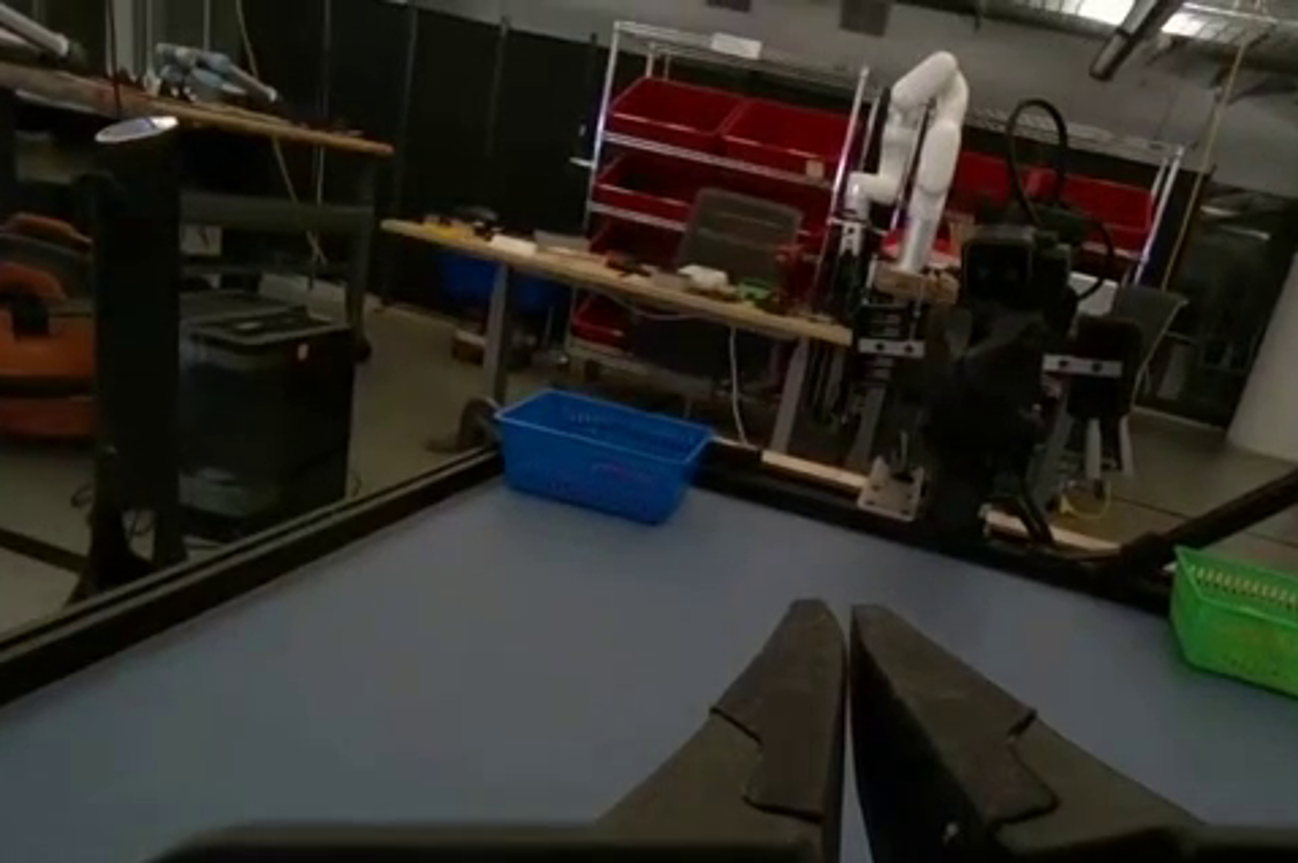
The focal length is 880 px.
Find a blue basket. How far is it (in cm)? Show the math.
Position in the image: (598, 457)
Opposite edges: (500, 431), (687, 478)
Apparent size = √((687 − 500)² + (478 − 431)²) = 193 px
True size ≈ 14.2 cm
Depth = focal length × true size / apparent size = 880 × 14.2 / 193 = 64.7 cm
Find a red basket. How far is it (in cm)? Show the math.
Position in the image: (672, 112)
Opposite edges: (618, 100), (721, 124)
Apparent size = √((721 − 618)² + (124 − 100)²) = 106 px
True size ≈ 47.5 cm
Depth = focal length × true size / apparent size = 880 × 47.5 / 106 = 394.3 cm
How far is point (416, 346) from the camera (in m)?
4.438
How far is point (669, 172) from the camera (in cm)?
389.0
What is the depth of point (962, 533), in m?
0.751
